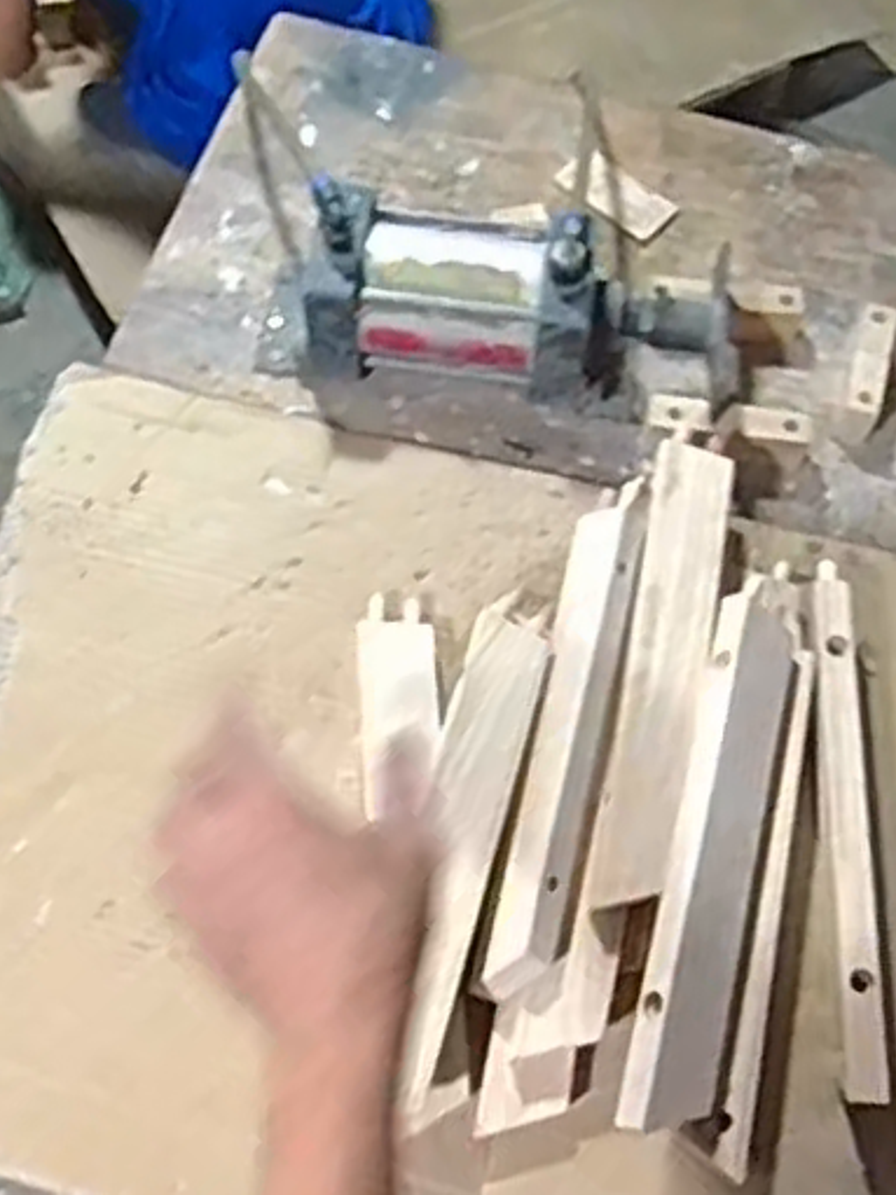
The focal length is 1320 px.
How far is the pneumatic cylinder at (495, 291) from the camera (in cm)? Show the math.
Endpoints: (299, 274), (732, 319)
Real size ≈ 28.5 cm
Apparent size = √((732 - 299)² + (319 - 274)²) = 435 px
Distance from the camera = focal length × real size / apparent size = 1320 × 28.5 / 435 = 86.5 cm
